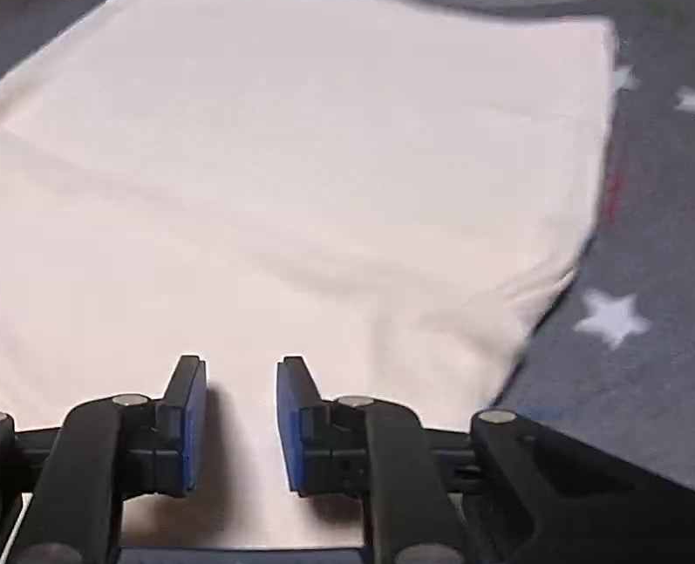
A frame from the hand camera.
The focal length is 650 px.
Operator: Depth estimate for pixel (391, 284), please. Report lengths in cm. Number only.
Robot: 19.7
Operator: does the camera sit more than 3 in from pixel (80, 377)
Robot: Yep.
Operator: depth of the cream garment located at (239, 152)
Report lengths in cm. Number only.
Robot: 24.7
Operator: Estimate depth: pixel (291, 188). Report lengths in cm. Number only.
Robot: 23.3
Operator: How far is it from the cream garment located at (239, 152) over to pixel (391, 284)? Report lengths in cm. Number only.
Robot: 9.0
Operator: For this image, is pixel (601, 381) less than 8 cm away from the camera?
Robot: Nope.
